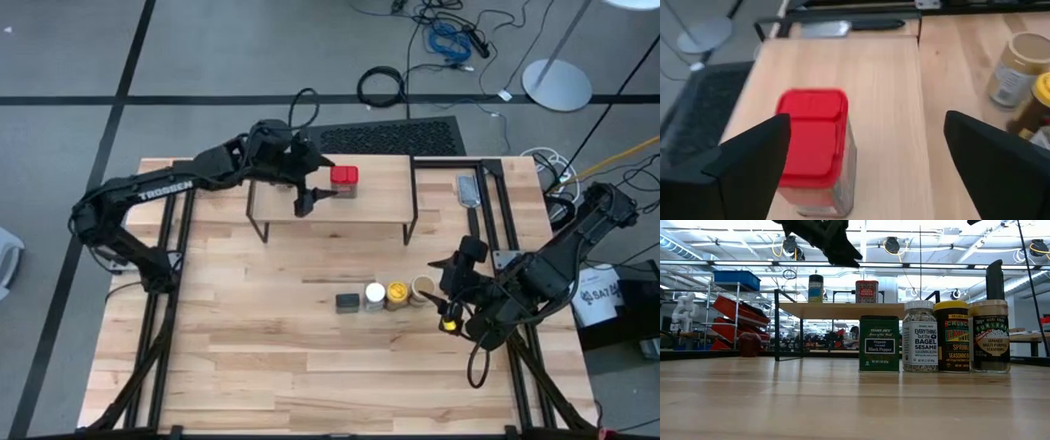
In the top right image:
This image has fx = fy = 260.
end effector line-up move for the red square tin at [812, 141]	Left: 1.2 inches and down: 1.2 inches
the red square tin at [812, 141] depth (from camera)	6.0 inches
